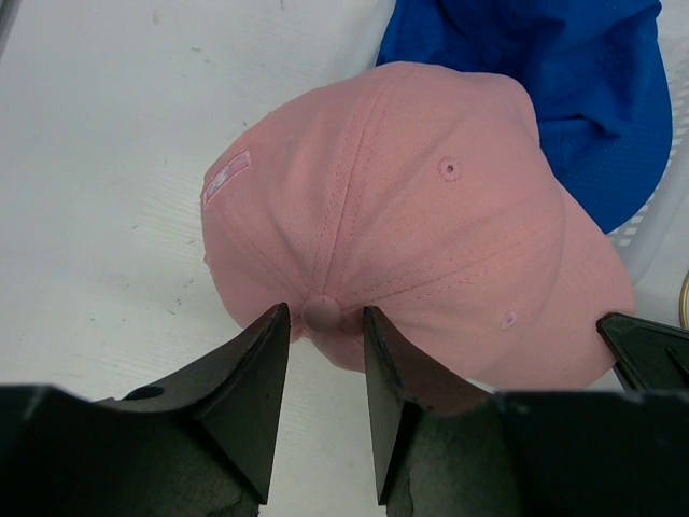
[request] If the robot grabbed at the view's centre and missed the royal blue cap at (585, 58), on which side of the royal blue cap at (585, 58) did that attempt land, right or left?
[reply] left
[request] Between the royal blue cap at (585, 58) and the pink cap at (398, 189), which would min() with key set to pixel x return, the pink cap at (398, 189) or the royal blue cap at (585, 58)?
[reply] the pink cap
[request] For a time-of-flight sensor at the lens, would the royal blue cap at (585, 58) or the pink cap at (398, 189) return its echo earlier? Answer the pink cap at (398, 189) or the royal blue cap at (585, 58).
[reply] the pink cap
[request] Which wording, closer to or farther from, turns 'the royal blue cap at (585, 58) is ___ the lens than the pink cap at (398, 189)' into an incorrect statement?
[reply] closer to
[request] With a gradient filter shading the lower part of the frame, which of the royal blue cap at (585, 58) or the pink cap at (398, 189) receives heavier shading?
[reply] the pink cap
